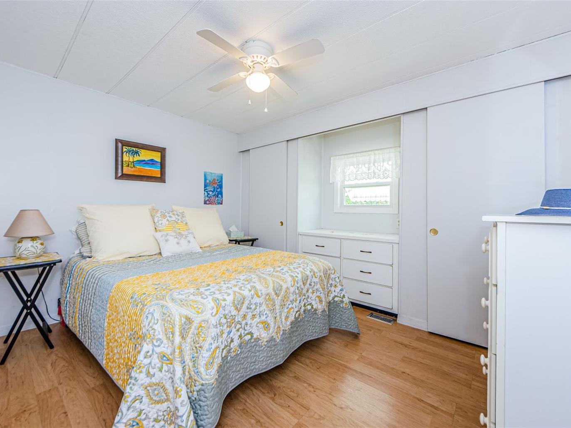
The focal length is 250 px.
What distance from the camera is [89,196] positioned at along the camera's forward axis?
257cm

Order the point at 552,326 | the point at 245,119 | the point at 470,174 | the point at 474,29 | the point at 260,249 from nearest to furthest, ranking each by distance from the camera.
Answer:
1. the point at 552,326
2. the point at 474,29
3. the point at 470,174
4. the point at 260,249
5. the point at 245,119

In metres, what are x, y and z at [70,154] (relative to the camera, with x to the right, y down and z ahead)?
(-2.15, -0.59, 2.44)

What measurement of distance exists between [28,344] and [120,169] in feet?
5.81

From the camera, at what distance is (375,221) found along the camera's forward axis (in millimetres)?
3429

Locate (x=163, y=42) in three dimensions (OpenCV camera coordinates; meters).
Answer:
(-0.91, -1.27, 1.84)

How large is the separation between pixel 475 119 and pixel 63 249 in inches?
156

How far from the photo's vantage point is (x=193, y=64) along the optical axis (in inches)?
83.6

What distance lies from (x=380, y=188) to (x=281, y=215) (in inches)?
55.0

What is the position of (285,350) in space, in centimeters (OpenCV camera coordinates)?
(-1, 95, 176)

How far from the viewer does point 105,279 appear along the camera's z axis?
1634 millimetres

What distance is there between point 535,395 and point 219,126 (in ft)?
12.9

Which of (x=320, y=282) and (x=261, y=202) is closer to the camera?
(x=320, y=282)

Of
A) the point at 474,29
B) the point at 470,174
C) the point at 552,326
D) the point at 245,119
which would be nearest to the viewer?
the point at 552,326

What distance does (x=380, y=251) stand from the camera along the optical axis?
281cm

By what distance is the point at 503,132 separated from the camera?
6.81 feet

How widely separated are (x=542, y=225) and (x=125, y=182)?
3.40 meters

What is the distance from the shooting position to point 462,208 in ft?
7.31

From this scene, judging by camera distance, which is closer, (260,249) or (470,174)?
(470,174)

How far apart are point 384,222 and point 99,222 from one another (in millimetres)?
3156

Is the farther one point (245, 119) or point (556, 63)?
point (245, 119)

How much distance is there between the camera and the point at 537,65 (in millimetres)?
1938

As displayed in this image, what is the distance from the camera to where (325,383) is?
5.47 feet
